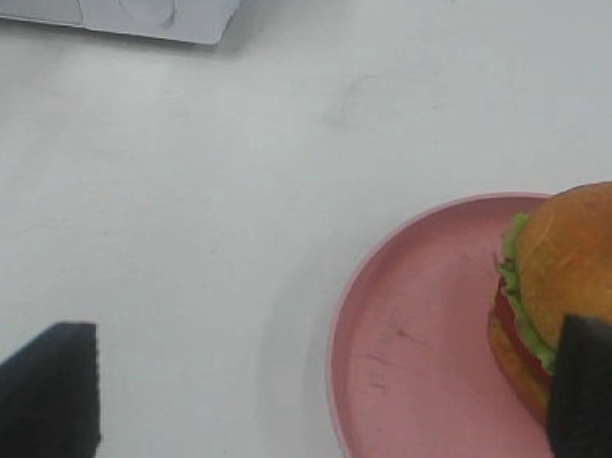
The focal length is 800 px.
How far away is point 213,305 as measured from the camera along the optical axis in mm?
423

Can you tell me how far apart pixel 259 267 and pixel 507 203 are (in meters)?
0.140

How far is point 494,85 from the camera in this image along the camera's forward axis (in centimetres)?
53.1

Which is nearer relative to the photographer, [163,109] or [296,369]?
[296,369]

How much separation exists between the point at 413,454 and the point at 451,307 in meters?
0.081

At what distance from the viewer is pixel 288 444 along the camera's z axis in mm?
378

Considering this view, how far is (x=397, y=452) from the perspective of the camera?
1.220 ft

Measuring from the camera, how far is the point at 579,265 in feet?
1.068

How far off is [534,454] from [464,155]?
19.0 cm

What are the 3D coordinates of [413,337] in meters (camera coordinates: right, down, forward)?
(0.054, 0.055, 0.406)

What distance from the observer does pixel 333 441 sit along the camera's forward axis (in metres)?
0.380

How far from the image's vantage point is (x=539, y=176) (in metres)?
0.483

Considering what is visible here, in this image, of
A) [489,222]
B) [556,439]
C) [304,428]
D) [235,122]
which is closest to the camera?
[556,439]

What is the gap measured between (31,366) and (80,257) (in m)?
0.350

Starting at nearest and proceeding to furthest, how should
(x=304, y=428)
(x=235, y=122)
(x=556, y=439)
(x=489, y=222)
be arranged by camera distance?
(x=556, y=439), (x=304, y=428), (x=489, y=222), (x=235, y=122)

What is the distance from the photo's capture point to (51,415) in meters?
0.102

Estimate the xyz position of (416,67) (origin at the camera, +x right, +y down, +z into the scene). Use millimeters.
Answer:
(76, -111, 540)

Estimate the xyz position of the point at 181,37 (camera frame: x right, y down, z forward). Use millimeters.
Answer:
(-83, -127, 524)

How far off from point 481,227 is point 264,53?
206mm

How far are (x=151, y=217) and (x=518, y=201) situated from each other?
0.676ft

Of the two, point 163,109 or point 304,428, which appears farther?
point 163,109

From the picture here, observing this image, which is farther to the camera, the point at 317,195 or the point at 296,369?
the point at 317,195

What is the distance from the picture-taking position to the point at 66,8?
0.522m
